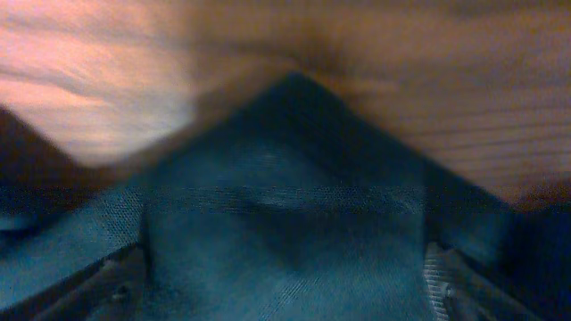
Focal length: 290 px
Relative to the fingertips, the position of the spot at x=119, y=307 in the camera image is lower.
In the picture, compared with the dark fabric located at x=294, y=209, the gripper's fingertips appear lower.
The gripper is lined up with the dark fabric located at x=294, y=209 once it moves 0.004 m to the right and 0.016 m up.
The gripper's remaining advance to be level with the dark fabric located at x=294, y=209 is 0.008 m.
